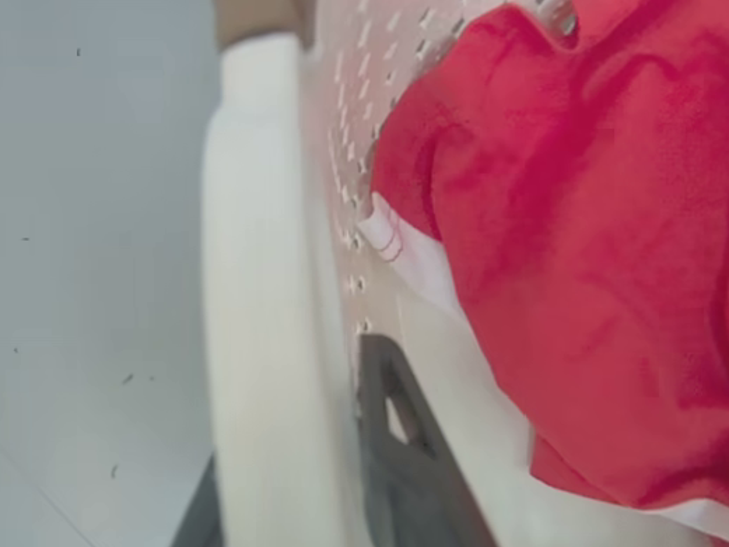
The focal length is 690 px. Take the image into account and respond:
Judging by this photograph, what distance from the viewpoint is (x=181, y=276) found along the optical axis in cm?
20.4

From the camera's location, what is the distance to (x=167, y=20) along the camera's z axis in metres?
0.204

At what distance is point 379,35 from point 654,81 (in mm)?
78

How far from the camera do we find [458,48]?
17.8cm

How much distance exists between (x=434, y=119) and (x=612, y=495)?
0.111 meters

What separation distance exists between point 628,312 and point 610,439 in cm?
3.4

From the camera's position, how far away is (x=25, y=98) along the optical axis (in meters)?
0.198

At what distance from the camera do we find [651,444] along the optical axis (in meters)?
0.178

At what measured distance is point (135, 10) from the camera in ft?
0.664

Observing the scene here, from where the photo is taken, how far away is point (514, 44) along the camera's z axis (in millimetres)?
183

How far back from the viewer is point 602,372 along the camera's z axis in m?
0.181

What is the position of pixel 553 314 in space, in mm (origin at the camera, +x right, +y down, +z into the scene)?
(49, 11, 182)

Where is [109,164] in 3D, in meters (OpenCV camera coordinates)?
(-0.076, -0.032, 0.201)

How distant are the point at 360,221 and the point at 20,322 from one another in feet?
0.348

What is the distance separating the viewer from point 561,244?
0.598 feet

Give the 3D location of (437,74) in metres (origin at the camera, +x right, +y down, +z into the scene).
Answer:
(0.018, -0.051, 0.180)

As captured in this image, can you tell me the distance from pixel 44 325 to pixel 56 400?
0.023m
